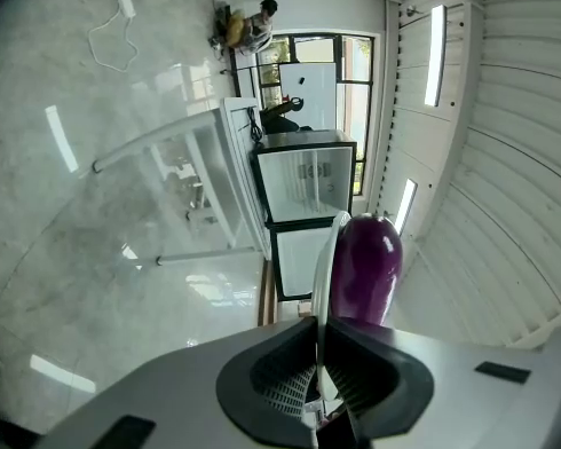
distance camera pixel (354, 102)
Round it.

about 9 feet

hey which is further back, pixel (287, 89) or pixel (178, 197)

pixel (287, 89)

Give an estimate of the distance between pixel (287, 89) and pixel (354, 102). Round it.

about 5 feet

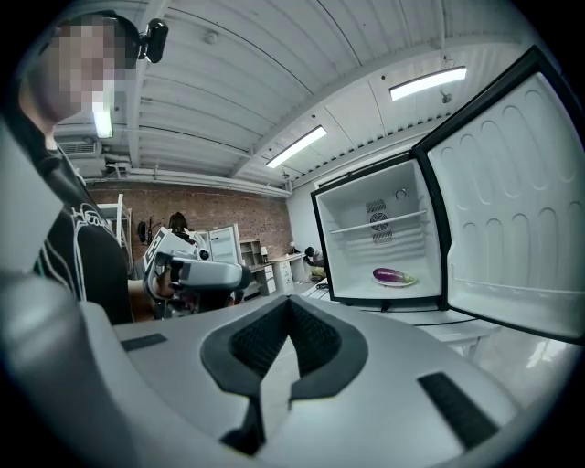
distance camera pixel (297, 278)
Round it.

about 12 feet

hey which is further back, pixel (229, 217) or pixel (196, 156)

pixel (229, 217)

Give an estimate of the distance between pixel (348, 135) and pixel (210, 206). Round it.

about 10 feet

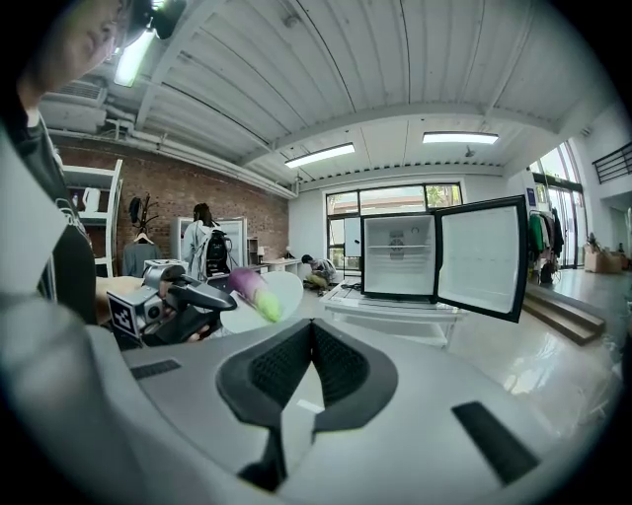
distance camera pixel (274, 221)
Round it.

about 13 feet

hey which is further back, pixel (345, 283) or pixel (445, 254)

pixel (345, 283)

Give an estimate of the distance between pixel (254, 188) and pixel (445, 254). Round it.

about 12 feet

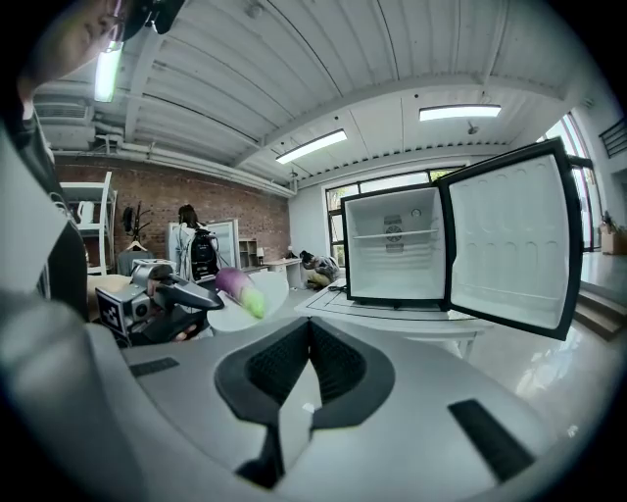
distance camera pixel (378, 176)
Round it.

about 11 feet

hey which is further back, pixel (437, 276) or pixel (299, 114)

pixel (299, 114)

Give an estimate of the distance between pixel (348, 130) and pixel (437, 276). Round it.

about 9 feet

